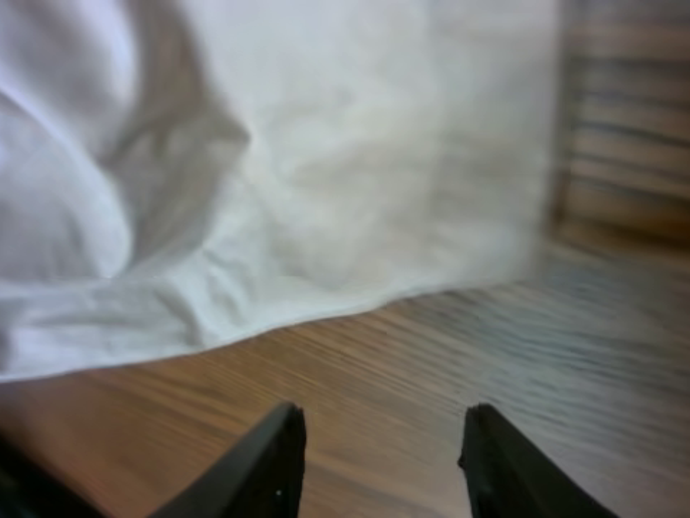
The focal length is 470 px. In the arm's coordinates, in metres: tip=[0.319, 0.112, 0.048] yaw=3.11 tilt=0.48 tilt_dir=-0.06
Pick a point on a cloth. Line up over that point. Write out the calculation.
Cloth: pixel (229, 167)
Going straight down, the gripper lands at: (469, 307)
Error right in the image ≈ -0.082 m
Error up in the image ≈ 0.034 m
Image right, in the arm's axes = (cos(yaw), sin(yaw)) = (cos(3.11), sin(3.11)) = (-1.000, 0.032)
Image up, in the arm's axes = (-sin(yaw), cos(yaw)) = (-0.032, -1.000)
Move = error right · image right + error up · image up = -0.082 · (-1.000, 0.032) + 0.034 · (-0.032, -1.000) = (0.081, -0.037) m
Goal = tip + move = (0.319, 0.112) + (0.081, -0.037) = (0.400, 0.075) m
Distance to move = √(0.081² + (-0.037)²) = 0.089 m
Lined up before the move (within 0.02 m)? 0.089 ≥ 0.02, so no
